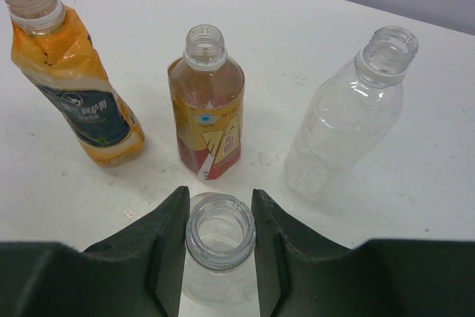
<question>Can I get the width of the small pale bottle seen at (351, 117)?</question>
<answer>60 millimetres</answer>
